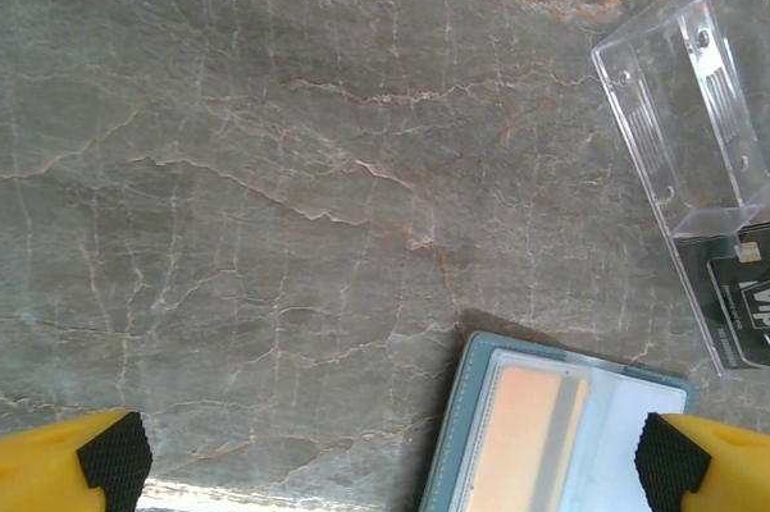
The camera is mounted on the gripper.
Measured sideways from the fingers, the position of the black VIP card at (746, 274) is 6.7 inches right.
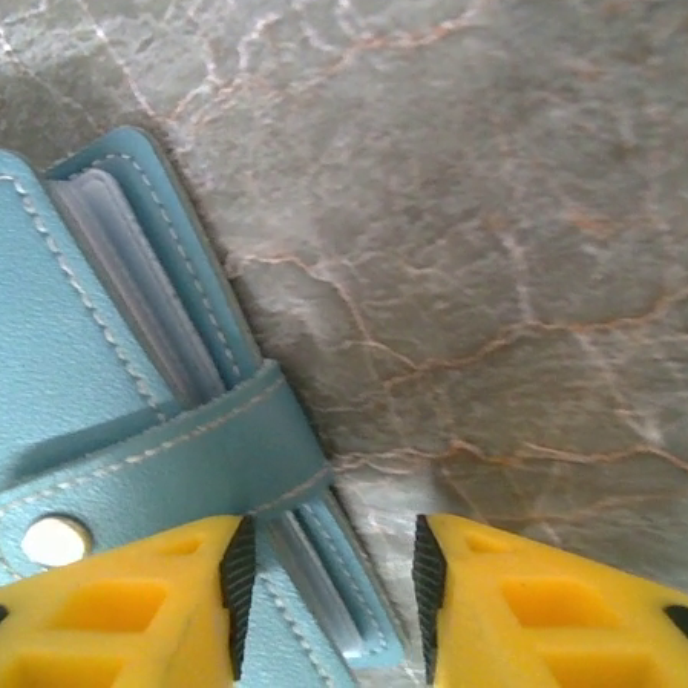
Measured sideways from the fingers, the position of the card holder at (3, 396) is 1.9 inches left.
